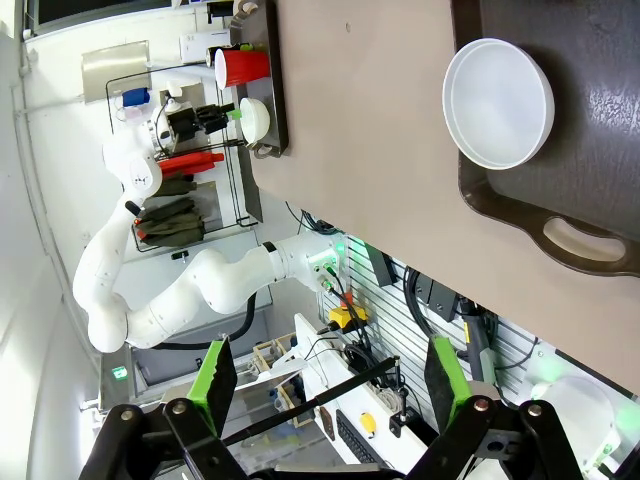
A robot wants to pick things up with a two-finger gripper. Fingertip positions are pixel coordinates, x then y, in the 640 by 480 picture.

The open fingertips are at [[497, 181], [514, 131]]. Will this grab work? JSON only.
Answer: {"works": true}

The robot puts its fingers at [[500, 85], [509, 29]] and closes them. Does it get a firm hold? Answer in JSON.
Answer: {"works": true}

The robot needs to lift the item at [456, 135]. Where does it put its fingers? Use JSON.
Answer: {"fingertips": [[521, 75], [555, 41]]}

